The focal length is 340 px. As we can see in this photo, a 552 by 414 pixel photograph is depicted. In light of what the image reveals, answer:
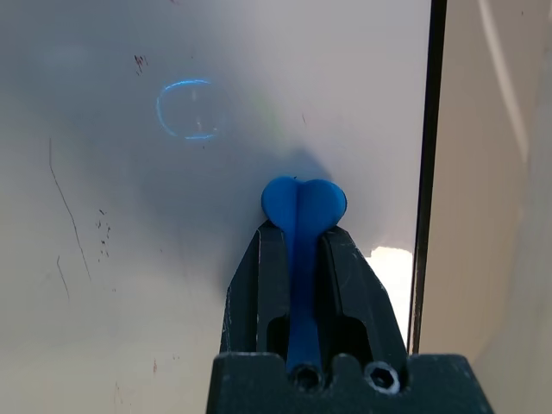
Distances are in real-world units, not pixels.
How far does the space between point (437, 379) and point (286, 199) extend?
0.220 feet

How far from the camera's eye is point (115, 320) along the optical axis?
148mm

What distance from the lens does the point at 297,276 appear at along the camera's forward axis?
0.365 feet

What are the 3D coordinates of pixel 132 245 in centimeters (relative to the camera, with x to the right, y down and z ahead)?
(-5.7, 1.6, 14.0)

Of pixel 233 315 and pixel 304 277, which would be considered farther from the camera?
pixel 304 277

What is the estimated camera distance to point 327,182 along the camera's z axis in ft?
0.362

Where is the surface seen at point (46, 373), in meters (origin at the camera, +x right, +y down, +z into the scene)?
(-0.102, 0.076, 0.152)

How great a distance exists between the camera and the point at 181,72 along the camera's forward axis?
0.125m

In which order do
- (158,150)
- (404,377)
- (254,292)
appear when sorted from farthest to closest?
1. (158,150)
2. (254,292)
3. (404,377)

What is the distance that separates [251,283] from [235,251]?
0.195 feet

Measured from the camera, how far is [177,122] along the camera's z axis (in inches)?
5.09

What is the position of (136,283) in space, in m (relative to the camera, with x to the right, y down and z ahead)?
(-0.058, 0.033, 0.145)

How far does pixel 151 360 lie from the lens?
0.156 metres

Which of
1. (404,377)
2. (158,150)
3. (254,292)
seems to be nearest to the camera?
(404,377)

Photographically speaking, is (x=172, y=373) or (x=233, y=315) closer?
(x=233, y=315)

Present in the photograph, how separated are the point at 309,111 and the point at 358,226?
5.4 centimetres

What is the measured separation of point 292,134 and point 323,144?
13 mm

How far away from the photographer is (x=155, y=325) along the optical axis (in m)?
0.152

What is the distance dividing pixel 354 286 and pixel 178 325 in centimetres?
9.9

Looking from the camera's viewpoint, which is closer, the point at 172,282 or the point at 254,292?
the point at 254,292

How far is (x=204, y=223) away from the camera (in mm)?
142

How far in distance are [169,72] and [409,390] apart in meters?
0.121

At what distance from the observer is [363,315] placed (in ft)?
0.256
